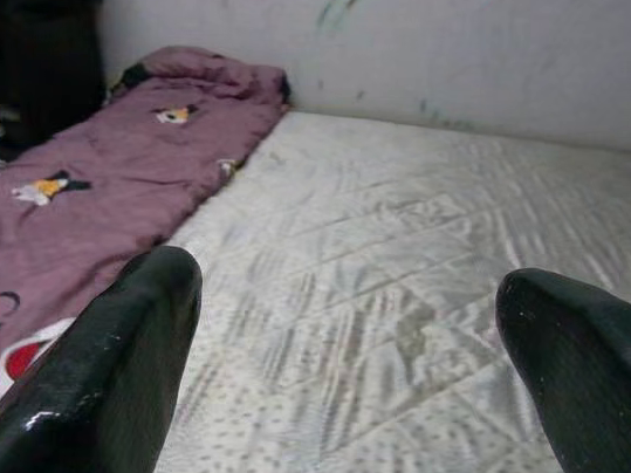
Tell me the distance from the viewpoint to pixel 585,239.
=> 89.4 cm
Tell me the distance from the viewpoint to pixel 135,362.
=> 6.7 cm
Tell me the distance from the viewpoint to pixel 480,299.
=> 71.2 cm
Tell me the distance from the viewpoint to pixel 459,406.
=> 53.6 cm
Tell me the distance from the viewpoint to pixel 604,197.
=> 107.2 cm
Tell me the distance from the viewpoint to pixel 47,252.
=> 70.1 cm
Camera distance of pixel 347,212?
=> 91.9 cm
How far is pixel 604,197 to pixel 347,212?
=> 62.2 cm
